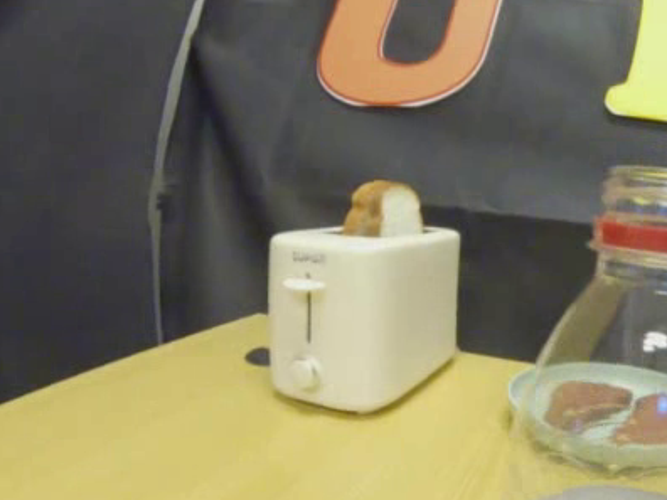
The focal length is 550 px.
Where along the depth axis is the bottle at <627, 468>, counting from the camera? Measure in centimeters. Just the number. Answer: 8.3
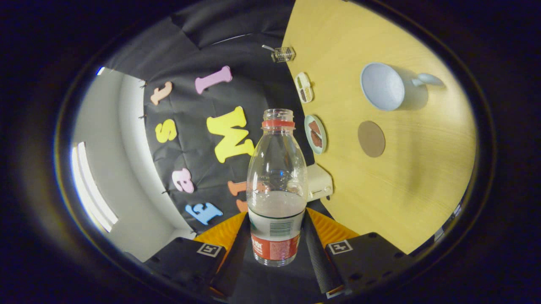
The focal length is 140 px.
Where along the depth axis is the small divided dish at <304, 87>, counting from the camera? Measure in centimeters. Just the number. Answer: 55.9
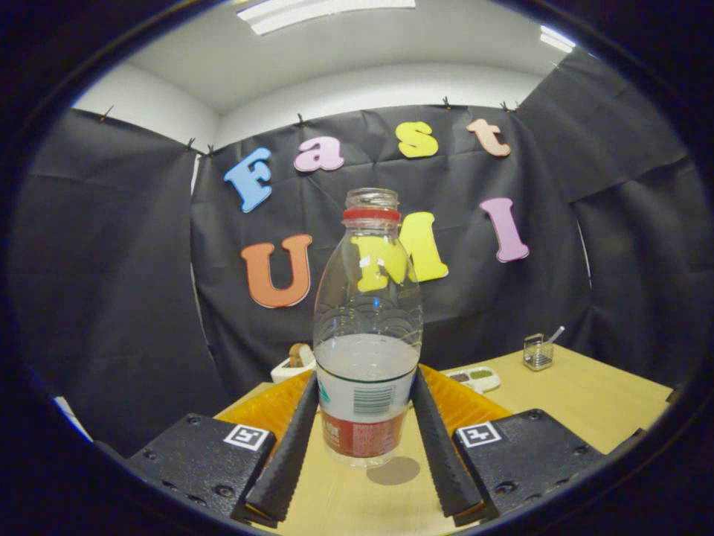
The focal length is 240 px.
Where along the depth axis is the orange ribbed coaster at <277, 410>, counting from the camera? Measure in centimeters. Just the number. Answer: 9.0
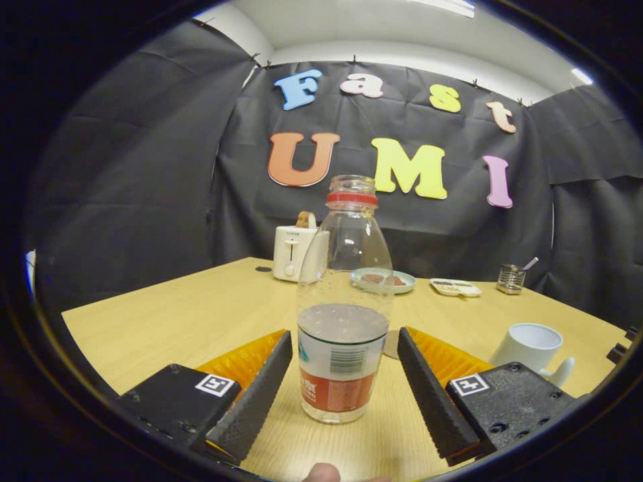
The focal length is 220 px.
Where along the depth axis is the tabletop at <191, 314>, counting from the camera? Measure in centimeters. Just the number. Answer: 30.8
